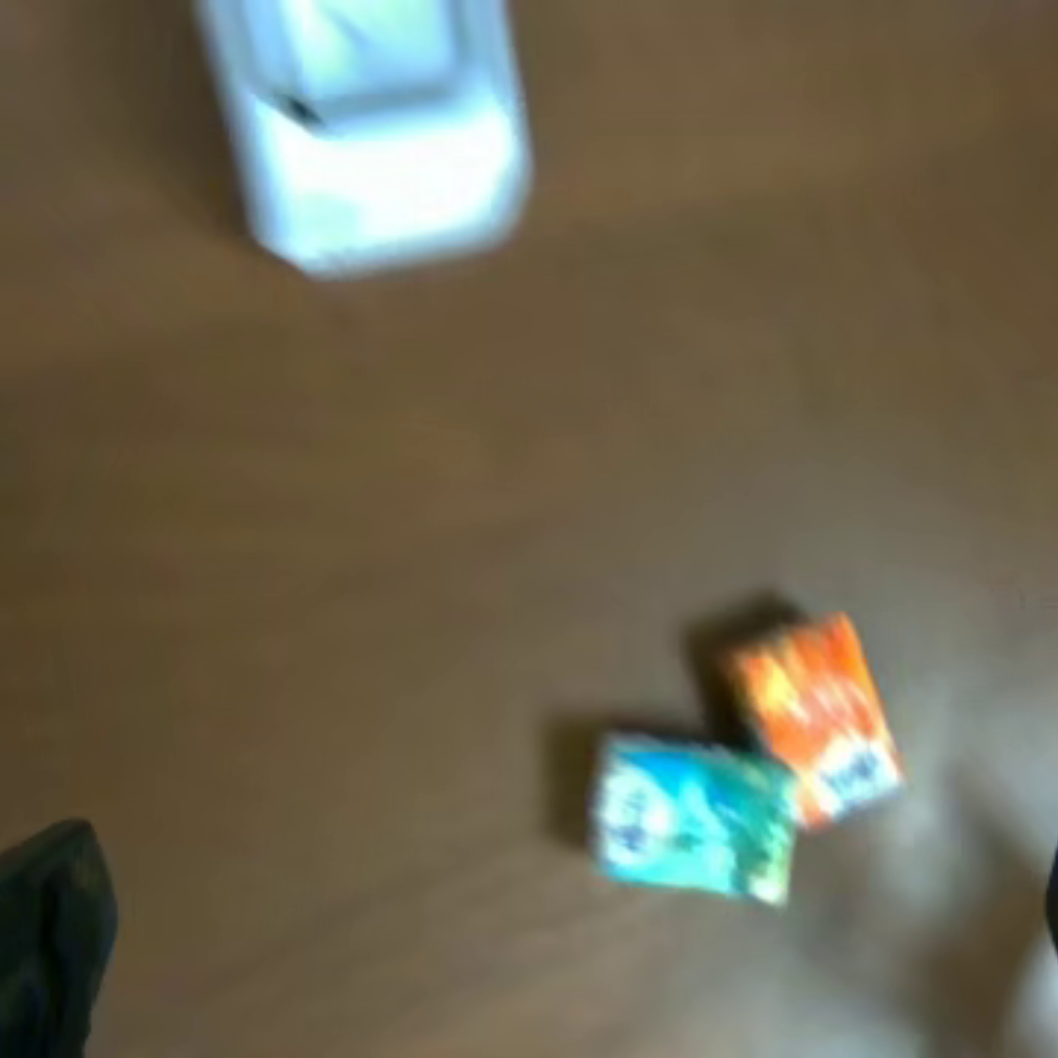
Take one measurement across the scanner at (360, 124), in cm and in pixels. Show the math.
Actual size: about 9.6 cm
Edges: (234, 143), (522, 102)
Size in the image = sqrt((522 - 234)^2 + (143 - 102)^2) = 291 px
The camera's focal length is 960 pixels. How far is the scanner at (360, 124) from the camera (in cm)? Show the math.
Distance from the camera = focal length * actual size / size in the image = 960 * 9.6 / 291 = 31.7 cm
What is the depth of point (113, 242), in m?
0.343
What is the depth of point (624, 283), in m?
0.404
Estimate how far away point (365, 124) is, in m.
0.309
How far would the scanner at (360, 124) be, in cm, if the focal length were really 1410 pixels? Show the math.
Distance from the camera = focal length * actual size / size in the image = 1410 * 9.6 / 291 = 46.5 cm
